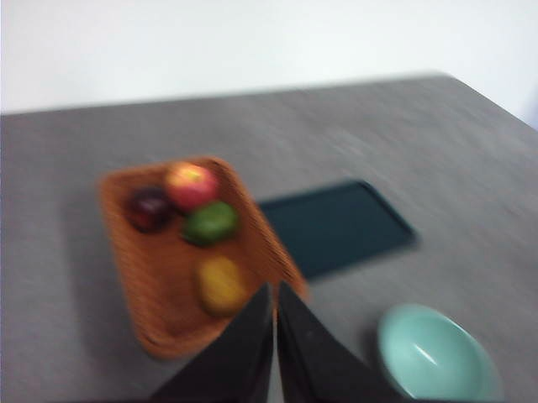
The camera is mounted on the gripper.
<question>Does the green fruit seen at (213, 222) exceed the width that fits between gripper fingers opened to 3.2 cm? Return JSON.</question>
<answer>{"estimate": true}</answer>
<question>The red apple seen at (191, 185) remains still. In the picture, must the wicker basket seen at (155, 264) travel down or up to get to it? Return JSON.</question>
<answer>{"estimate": "up"}</answer>
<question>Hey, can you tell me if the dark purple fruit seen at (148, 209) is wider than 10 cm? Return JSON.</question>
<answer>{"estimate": false}</answer>
